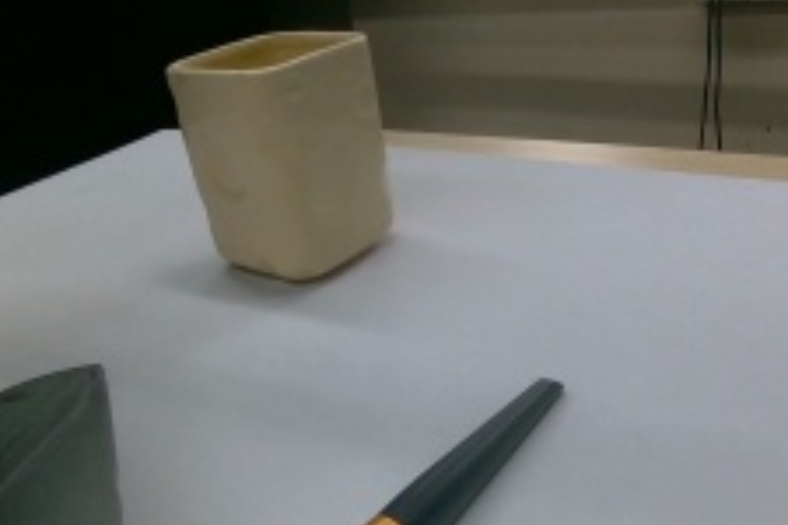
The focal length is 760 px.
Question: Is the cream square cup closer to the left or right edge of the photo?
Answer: left

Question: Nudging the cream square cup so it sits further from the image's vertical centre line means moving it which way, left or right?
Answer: left

